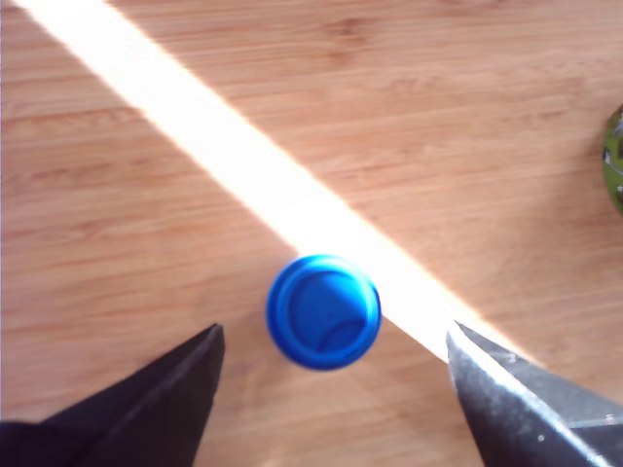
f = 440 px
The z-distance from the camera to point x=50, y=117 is 6.5 in.
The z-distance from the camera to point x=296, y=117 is 7.0 in.
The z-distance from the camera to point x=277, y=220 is 7.0 in.
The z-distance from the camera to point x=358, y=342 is 5.4 in.
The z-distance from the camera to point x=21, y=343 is 6.4 in.
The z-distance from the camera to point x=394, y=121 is 7.3 in.
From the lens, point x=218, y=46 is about 6.9 in away.
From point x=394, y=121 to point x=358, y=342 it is 3.8 in.
